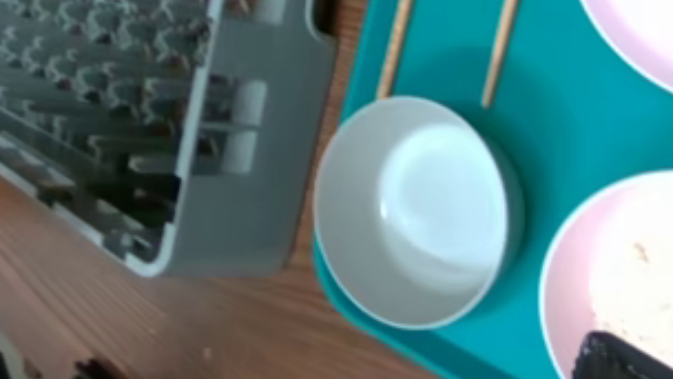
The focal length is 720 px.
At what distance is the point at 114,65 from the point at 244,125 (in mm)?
216

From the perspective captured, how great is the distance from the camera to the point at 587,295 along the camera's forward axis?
0.35 m

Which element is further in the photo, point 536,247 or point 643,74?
point 536,247

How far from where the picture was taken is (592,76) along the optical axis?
37.1 cm

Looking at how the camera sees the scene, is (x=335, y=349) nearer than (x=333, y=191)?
No

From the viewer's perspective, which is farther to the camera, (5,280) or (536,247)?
(5,280)

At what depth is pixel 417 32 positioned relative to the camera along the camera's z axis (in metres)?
0.43

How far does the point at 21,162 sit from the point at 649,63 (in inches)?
18.65

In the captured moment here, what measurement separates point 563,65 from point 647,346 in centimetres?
14.0

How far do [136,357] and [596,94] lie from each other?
43.7 cm

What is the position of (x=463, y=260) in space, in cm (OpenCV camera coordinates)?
(6.9, 3.8, 41.4)

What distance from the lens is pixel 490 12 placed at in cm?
40.3

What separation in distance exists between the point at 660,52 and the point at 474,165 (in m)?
0.11

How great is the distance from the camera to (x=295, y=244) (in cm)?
50.4

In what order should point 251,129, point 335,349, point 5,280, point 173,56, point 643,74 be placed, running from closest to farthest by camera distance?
point 643,74 < point 251,129 < point 335,349 < point 173,56 < point 5,280

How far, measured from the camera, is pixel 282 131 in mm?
463

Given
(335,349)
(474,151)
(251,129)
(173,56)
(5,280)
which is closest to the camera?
(474,151)

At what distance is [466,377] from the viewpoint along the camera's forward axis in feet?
1.32

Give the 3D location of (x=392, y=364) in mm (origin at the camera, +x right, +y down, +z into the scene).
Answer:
(32, 104, 455)

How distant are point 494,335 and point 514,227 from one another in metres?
0.07

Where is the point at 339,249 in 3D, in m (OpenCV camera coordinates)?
(0.001, 0.033, 0.423)

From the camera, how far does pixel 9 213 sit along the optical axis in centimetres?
77.4

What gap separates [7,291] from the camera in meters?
0.78
